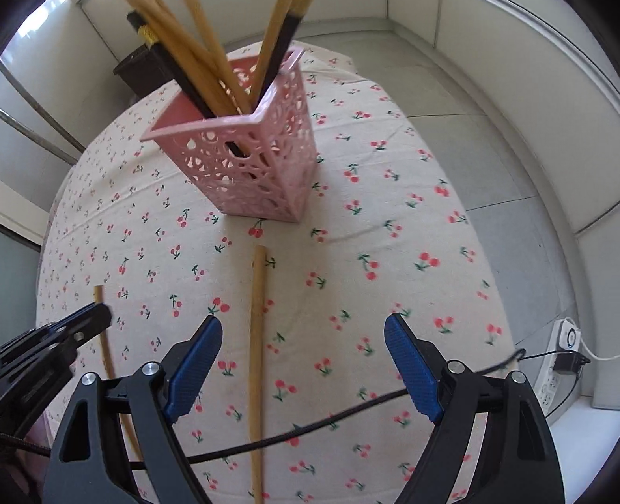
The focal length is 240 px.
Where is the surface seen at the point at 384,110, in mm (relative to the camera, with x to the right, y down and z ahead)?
(77, -144, 210)

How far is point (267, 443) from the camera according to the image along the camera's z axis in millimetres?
126

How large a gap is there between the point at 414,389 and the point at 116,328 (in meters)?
0.247

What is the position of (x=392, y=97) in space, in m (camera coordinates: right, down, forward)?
(0.240, -0.444, 0.567)

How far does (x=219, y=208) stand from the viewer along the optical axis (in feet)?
0.593

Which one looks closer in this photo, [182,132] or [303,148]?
[182,132]

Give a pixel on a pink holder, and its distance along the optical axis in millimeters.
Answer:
(260, 168), 119 millimeters

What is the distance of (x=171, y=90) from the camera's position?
28.6 cm

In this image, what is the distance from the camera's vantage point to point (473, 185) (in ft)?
1.470

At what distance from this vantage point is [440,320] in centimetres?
14.1

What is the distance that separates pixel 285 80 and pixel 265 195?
0.072 meters

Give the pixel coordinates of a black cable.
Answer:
[308, 428]

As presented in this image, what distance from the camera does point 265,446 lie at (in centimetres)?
12.7

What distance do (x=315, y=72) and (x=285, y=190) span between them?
20.8cm

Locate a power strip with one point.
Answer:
(548,383)

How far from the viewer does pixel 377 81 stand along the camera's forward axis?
60.0 centimetres

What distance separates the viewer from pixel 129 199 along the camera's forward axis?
0.725 ft

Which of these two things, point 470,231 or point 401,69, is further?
point 401,69

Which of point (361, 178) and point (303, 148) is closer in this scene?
point (303, 148)

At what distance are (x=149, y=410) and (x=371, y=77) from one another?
0.860 meters
